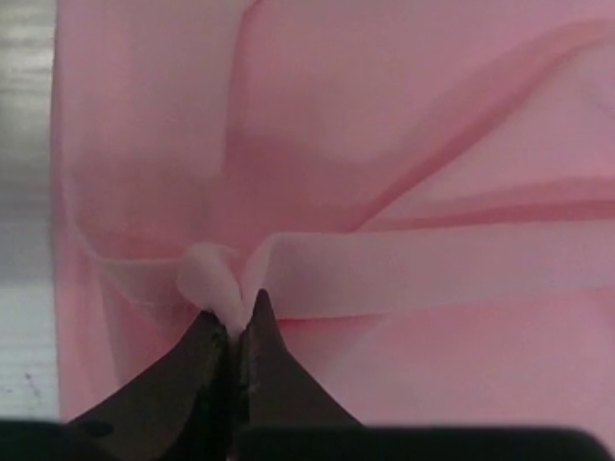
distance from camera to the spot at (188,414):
0.079 m
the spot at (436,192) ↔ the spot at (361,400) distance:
0.074 m
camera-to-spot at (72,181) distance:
0.183 m
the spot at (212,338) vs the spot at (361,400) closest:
The spot at (212,338)
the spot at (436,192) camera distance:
0.207 m
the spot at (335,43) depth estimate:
0.191 m
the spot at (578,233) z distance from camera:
0.224 m
